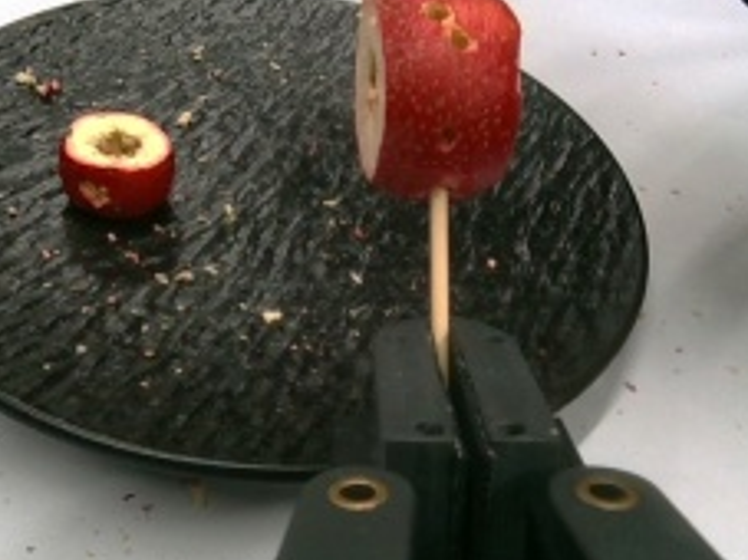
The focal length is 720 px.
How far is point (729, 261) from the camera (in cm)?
23.8
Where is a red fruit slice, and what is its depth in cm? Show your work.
Position in the image: (116, 149)
Edges: (60, 164), (172, 164)
Size in pixels = 172 - 60 = 112 px
True size ≈ 2.8 cm
Depth = focal length * true size / size in pixels = 720 * 2.8 / 112 = 18.0 cm
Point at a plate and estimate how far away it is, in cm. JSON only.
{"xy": [166, 331], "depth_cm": 16.6}
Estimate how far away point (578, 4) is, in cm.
36.5
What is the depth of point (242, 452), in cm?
13.7
